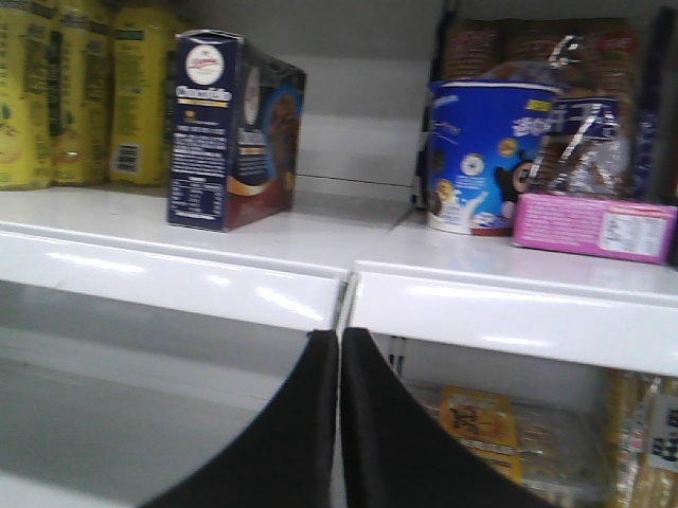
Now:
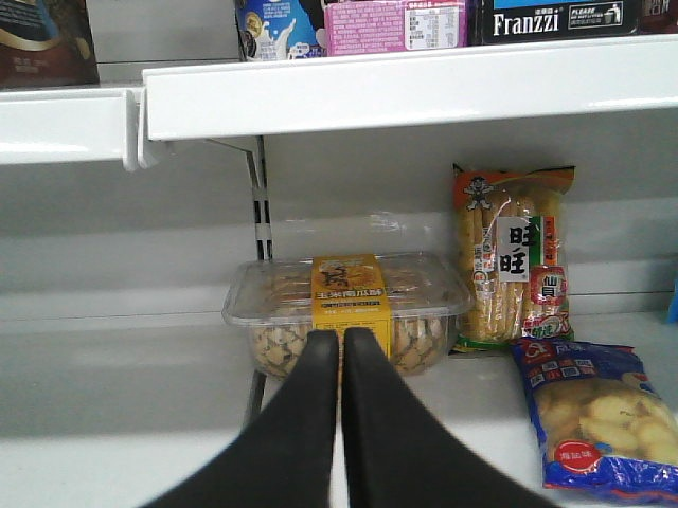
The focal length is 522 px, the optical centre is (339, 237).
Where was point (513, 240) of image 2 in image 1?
[670, 423]
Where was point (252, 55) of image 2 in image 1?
[436, 213]
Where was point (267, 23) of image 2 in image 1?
[458, 192]
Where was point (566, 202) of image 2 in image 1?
out of view
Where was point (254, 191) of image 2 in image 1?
hidden
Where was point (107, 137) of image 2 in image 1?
[317, 310]
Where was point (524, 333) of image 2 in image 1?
out of view
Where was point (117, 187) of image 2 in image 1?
hidden
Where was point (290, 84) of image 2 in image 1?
[495, 304]
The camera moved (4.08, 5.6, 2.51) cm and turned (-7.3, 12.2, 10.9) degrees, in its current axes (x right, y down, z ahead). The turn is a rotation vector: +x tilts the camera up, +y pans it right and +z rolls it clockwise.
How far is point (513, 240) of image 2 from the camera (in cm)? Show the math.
Match in image 1: (670, 423)
Lens distortion: small
Without the rotation = (670, 423) rotated by (7.3, -12.2, -10.9) degrees = (543, 289)
Parallax in y = 289 − 240 = 49 px
Pixels from centre = 289 − 237 = 52 px
Depth = (focal length × move down − pixels from centre × move ahead) / parallax = (522 × 5.6 − 52 × 2.51) / 49 = (2923.2 − 130.52) / 49 = 2792.68 / 49 = 57.0 cm
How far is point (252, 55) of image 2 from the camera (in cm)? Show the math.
Match in image 1: (436, 213)
Lens distortion: small
Without the rotation = (436, 213) rotated by (7.3, -12.2, -10.9) degrees = (312, 139)
Parallax in y = 139 − 55 = 84 px
Pixels from centre = 139 − 237 = -98 px
Depth = (focal length × move down − pixels from centre × move ahead) / parallax = (522 × 5.6 − (-98) × 2.51) / 84 = (2923.2 − (-245.98)) / 84 = 3169.18 / 84 = 37.7 cm
